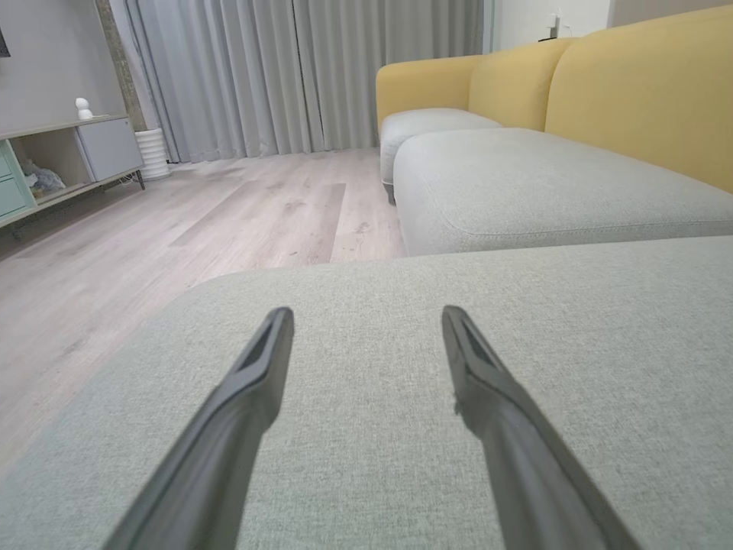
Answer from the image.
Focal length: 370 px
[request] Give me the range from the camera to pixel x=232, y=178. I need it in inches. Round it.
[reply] Its depth is about 110 in.
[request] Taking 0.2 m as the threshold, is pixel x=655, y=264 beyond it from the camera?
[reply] Yes
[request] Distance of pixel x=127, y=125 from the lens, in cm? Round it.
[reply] 248 cm or so.
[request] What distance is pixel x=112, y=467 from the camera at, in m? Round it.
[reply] Close to 0.21 m.
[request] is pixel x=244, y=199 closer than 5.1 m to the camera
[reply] Yes
